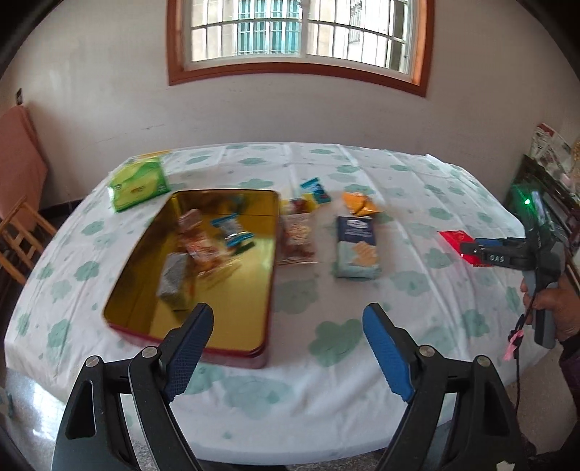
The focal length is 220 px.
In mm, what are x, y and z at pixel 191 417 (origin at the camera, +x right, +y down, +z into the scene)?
(-91, 161, 148)

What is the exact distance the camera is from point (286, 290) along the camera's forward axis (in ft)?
0.859

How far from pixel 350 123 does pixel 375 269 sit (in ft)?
3.925

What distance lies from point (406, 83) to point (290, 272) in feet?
4.615

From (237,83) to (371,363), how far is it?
1.325 m

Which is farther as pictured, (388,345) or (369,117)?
(369,117)

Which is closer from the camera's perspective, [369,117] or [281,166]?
[281,166]

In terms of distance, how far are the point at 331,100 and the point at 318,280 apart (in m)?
1.188

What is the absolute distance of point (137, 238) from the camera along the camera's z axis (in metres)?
0.314

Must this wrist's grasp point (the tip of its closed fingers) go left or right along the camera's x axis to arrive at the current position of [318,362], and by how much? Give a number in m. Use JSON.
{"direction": "right", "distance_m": 0.030}

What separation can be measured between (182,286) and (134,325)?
89 mm

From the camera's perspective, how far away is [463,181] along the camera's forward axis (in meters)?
0.547

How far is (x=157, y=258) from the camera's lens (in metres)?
0.284

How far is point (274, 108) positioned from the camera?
1085 mm

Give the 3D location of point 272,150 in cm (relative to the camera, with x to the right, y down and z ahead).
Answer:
(-4.4, -26.2, 57.5)

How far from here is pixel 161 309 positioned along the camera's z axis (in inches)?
9.13

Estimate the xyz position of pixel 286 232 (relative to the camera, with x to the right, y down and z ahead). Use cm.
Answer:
(-0.3, -2.0, 30.8)

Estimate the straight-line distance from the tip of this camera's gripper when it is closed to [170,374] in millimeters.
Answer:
81

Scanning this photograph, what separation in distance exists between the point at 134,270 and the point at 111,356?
0.113m

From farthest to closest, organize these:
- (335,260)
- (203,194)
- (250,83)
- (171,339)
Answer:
(250,83) > (203,194) > (335,260) > (171,339)

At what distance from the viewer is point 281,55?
0.945m

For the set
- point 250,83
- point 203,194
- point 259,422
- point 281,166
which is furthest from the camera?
point 250,83

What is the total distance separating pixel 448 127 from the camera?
1105mm

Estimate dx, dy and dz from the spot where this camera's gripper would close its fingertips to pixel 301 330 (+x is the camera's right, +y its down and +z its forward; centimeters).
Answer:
(1.3, 5.5, 9.4)

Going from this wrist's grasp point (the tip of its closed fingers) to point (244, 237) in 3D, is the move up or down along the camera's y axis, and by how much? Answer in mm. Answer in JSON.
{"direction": "up", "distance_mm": 47}

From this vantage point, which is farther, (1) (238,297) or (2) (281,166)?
(2) (281,166)

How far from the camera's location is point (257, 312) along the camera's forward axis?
0.241 meters
